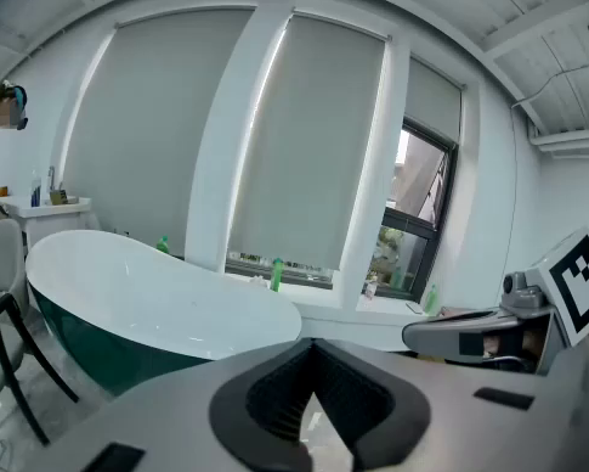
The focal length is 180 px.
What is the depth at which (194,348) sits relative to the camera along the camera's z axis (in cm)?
82.6

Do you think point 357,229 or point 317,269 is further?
point 317,269

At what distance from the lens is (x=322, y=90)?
3.413 feet

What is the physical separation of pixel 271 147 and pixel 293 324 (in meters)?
0.997

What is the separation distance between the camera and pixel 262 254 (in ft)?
3.839

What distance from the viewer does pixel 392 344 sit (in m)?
1.101

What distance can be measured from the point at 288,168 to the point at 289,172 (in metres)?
0.024

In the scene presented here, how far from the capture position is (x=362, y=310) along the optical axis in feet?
3.452

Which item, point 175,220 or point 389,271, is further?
point 389,271

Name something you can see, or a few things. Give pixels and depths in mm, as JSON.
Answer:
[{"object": "bathtub", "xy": [151, 293], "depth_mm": 871}]

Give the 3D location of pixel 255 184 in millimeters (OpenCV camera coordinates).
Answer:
(-240, -319, 1113)

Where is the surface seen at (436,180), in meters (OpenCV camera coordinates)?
(1.248, -0.518, 1.340)

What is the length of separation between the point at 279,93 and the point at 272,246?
99.9 cm

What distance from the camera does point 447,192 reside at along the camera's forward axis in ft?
4.018

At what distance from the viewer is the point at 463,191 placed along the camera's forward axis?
1.081 metres

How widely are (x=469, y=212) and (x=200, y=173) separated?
5.842ft

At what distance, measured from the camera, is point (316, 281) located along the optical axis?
1.313 m
